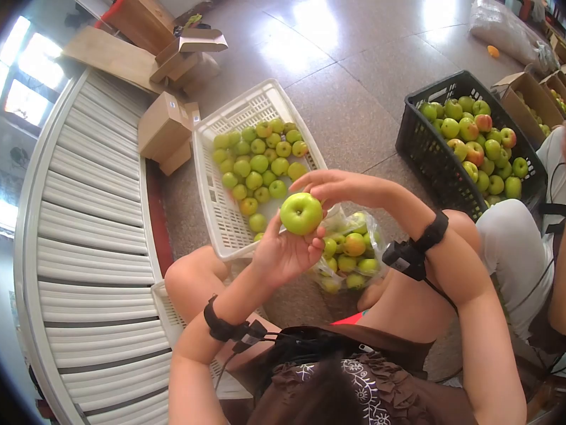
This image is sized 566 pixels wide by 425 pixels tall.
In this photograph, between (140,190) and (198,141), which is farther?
(140,190)

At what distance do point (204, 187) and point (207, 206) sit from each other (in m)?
0.065

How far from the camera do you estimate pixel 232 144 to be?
0.818 metres

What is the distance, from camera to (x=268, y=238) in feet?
1.017

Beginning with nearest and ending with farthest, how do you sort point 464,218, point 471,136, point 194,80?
point 464,218, point 471,136, point 194,80

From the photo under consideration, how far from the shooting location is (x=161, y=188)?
1127 mm

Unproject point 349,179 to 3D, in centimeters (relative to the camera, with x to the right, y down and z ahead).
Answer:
(8.5, -4.2, 26.7)

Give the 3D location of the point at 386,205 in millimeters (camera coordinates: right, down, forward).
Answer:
(134, -9, 260)

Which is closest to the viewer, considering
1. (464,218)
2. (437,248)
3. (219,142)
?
(437,248)

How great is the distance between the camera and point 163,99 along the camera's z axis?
96.6cm

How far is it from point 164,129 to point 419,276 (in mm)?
1131

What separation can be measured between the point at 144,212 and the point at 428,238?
3.359 ft

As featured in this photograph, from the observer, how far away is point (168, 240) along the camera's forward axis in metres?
1.013

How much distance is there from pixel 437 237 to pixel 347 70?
3.305 feet

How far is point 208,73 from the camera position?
122.7 cm

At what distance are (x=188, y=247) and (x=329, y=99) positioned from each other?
3.151 feet

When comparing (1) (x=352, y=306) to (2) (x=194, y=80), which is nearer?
(1) (x=352, y=306)

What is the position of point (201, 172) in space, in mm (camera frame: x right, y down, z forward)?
(-274, -133, 687)

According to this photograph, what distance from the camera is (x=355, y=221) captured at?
63.5cm

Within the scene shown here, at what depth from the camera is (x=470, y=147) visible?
1.350 feet

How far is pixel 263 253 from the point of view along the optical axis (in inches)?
11.90

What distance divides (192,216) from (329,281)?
743 millimetres

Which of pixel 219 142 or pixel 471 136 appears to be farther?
pixel 219 142
